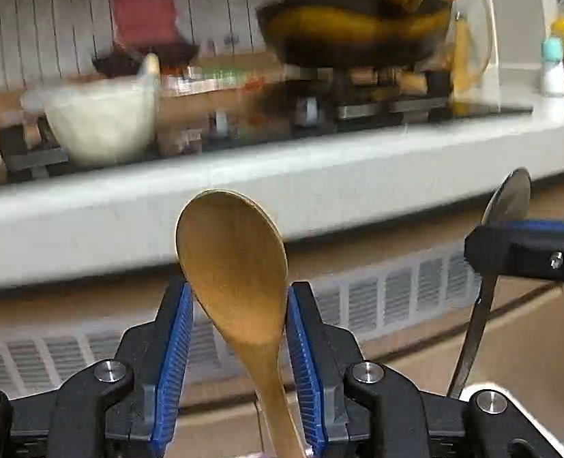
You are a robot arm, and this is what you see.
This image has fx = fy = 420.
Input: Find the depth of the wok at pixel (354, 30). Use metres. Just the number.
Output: 0.466
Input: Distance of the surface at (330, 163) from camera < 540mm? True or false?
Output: true
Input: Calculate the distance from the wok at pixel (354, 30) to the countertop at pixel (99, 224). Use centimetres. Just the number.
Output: 38.2
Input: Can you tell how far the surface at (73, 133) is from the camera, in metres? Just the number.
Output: 0.319
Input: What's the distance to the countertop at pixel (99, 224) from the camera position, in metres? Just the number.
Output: 0.255
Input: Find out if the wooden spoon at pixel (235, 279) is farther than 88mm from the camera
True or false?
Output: true
